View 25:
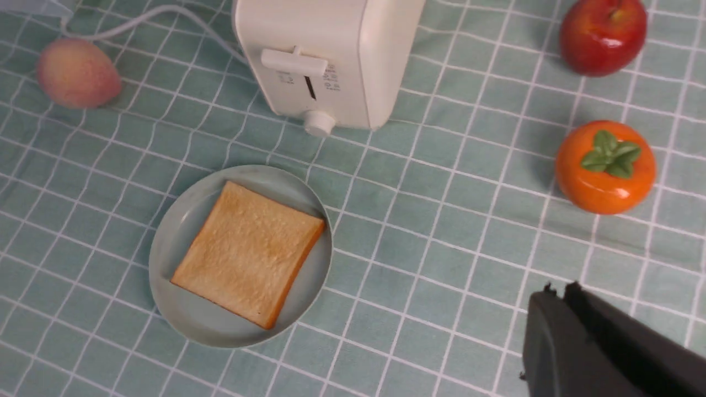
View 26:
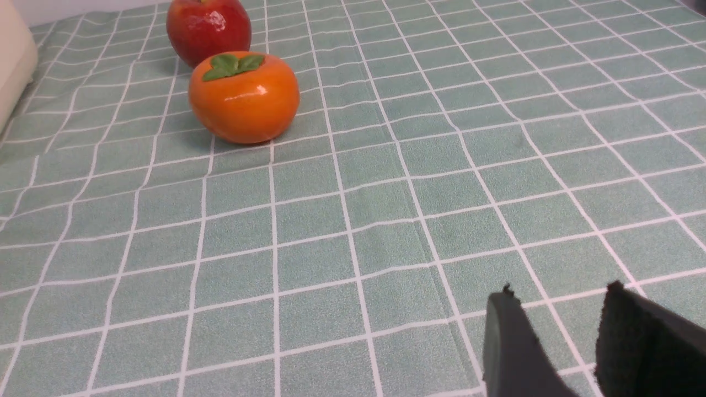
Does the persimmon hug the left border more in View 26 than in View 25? yes
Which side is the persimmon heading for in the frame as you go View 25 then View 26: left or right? left
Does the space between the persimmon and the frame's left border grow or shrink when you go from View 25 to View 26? shrink
